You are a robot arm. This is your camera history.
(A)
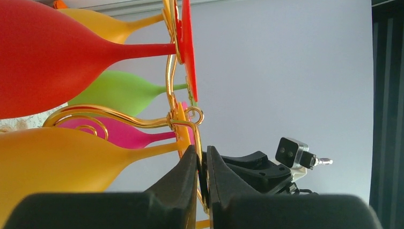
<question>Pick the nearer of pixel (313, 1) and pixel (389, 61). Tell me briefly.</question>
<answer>Pixel (313, 1) is the nearer one.</answer>
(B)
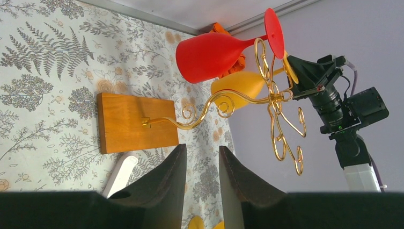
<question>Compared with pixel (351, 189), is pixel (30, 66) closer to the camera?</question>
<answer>yes</answer>
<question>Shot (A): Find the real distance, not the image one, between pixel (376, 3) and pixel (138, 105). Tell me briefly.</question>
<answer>About 241.7 centimetres apart.</answer>
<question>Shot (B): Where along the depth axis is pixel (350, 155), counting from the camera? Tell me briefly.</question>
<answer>Estimated at 47.3 centimetres.</answer>
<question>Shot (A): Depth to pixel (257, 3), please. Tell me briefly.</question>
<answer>71.1 centimetres.</answer>
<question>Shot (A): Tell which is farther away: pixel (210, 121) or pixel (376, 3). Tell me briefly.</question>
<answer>Pixel (376, 3) is further away.</answer>
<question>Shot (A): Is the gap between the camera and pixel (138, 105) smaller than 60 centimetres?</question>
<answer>yes</answer>
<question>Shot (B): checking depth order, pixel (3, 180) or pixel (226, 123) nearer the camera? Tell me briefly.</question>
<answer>Pixel (3, 180) sits closer.</answer>
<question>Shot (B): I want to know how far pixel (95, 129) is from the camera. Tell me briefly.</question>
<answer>It's 45.2 centimetres away.</answer>
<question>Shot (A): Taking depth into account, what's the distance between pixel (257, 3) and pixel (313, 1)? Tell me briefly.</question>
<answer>About 17.6 centimetres, straight-line.</answer>
